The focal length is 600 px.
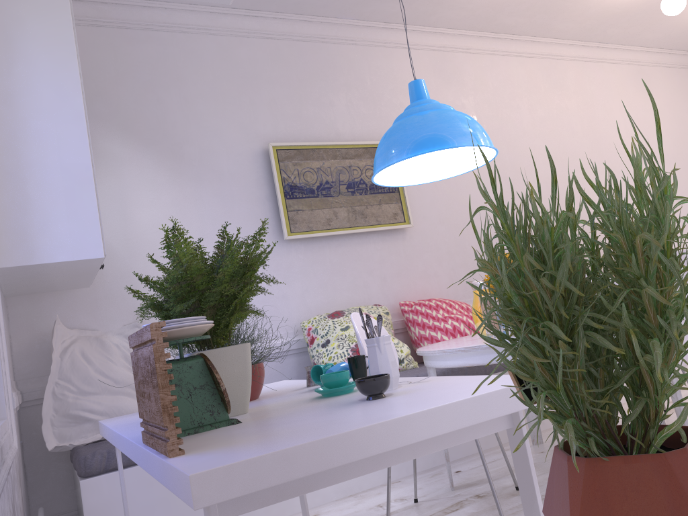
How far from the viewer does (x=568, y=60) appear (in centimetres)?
534

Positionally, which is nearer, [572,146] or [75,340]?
[75,340]

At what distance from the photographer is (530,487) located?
1.22 meters

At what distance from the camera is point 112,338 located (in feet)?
10.4

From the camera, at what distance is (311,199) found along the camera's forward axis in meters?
3.84

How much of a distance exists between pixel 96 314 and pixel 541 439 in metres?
2.47

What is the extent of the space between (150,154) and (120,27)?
0.79 m

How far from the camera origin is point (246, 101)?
3.84 m

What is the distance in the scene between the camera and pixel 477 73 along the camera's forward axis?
4.81 m

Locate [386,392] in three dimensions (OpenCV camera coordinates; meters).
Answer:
(0.10, 0.32, 1.40)

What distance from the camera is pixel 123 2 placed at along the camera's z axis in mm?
3525

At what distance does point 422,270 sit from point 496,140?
1349mm

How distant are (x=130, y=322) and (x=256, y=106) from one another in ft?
5.18

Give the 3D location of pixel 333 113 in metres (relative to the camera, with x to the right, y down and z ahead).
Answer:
(-0.07, -1.00, 4.12)

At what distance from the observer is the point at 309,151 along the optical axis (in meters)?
3.90

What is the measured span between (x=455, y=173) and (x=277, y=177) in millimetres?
1302

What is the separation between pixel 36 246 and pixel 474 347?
5.64ft

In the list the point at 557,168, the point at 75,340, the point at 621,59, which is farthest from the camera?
the point at 621,59

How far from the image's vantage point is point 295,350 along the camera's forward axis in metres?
3.65

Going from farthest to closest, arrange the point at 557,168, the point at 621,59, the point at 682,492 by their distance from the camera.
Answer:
the point at 621,59 → the point at 557,168 → the point at 682,492

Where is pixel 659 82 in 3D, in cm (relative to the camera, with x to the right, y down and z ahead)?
(313, -174, 591)

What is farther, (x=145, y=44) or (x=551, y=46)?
(x=551, y=46)

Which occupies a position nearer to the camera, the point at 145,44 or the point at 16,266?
the point at 16,266
